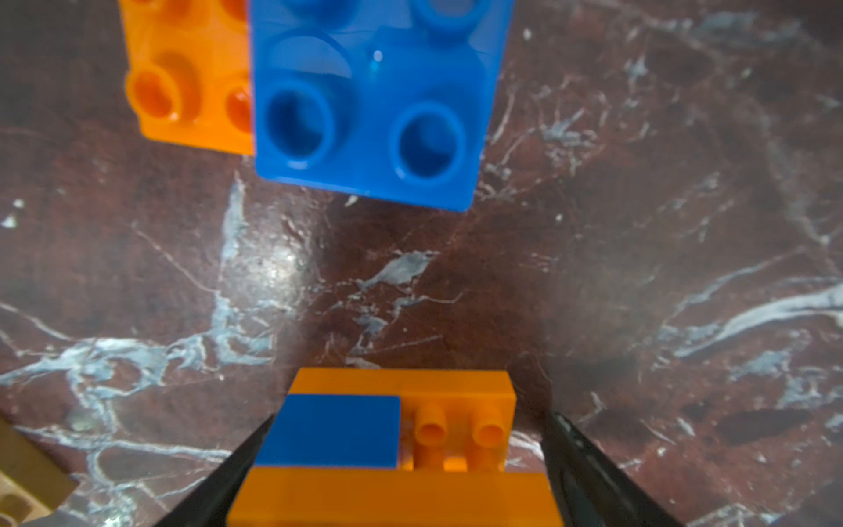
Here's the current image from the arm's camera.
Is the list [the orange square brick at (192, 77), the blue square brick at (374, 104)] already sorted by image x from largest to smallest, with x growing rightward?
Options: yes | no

no

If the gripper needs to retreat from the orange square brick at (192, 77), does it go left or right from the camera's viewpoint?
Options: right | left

right

